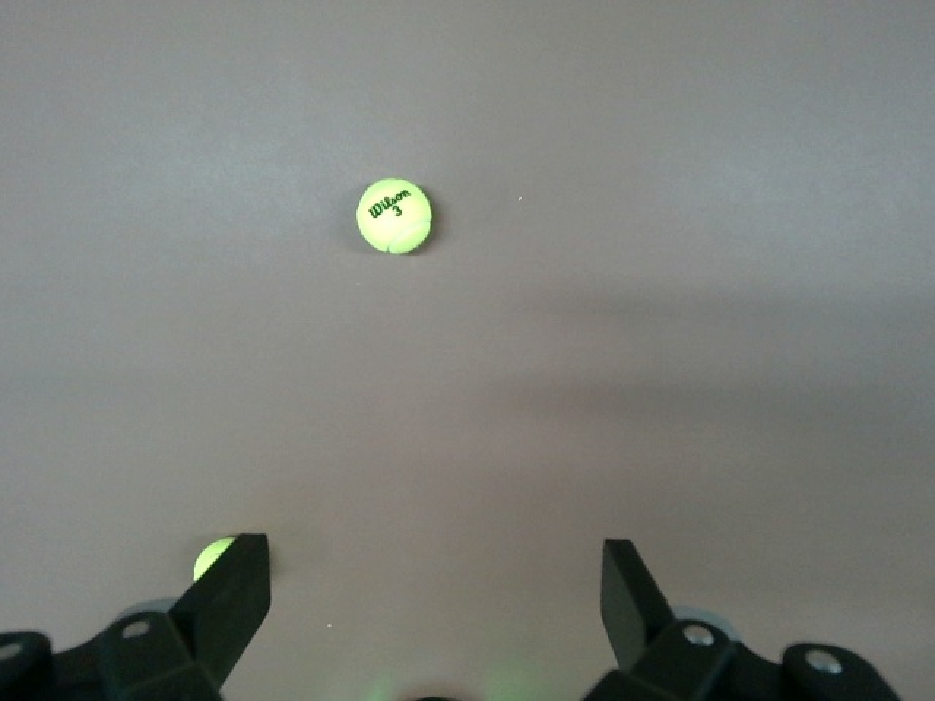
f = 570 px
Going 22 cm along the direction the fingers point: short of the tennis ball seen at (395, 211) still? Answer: yes
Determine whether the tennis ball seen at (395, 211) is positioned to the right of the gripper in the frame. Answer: no
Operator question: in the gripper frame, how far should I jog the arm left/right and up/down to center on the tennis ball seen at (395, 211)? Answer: left 5.9 cm, up 16.1 cm
